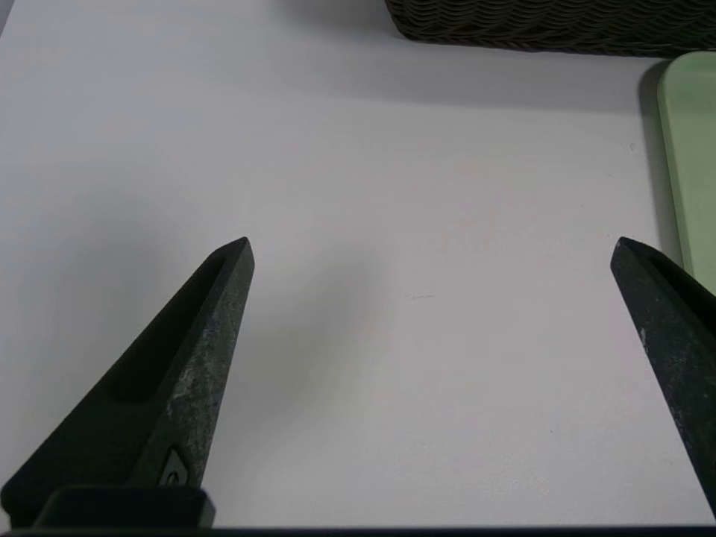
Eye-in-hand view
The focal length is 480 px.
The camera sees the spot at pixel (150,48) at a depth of 32.1 centimetres.
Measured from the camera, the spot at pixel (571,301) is 26.1 centimetres away.
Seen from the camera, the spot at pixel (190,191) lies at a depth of 28.8 centimetres.
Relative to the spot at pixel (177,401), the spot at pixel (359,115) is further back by 22.2 centimetres.
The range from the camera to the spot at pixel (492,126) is 29.6 centimetres.
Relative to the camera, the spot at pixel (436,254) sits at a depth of 27.1 centimetres.
